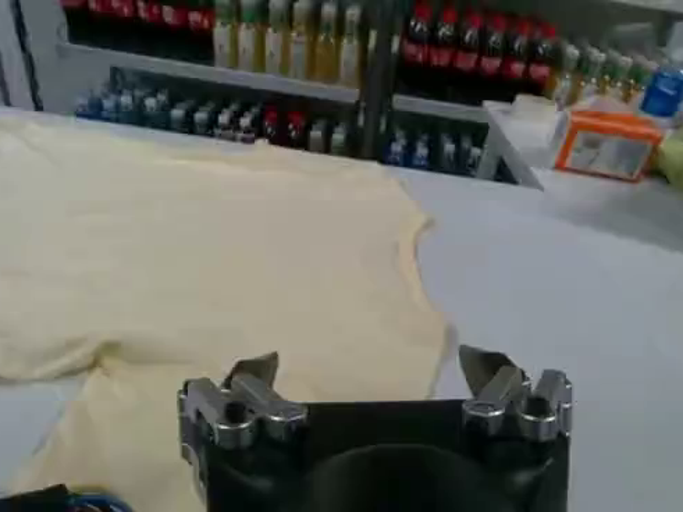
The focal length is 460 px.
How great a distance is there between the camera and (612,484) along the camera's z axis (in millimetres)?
279

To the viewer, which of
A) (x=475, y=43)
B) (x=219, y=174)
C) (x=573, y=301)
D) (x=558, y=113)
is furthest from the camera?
(x=475, y=43)

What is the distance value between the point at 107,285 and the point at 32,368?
0.09 metres

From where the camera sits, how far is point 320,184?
0.60 m

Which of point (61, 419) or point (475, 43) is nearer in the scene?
point (61, 419)

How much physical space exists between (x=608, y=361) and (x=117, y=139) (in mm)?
647

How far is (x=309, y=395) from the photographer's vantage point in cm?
31.3

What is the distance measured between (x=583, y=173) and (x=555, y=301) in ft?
1.43

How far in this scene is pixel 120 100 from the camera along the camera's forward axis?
1446 mm

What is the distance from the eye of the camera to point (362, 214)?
1.790ft

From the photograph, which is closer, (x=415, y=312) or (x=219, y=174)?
(x=415, y=312)

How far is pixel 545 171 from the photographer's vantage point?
770 millimetres

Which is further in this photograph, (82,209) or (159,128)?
(159,128)

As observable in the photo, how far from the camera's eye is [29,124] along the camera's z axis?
2.143 ft

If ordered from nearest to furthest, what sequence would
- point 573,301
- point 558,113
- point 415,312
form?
1. point 415,312
2. point 573,301
3. point 558,113

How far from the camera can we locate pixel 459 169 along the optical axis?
144.2 centimetres

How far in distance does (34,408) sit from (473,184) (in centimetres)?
57.8

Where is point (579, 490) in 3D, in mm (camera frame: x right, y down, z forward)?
(147, 144, 273)

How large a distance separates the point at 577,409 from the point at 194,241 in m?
0.36

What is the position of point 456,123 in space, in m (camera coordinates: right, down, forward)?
(0.388, -0.444, 1.535)

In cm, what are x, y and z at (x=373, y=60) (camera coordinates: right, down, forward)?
(8.6, -52.0, 123.1)

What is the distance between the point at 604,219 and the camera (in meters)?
0.63

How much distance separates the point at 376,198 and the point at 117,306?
332 mm
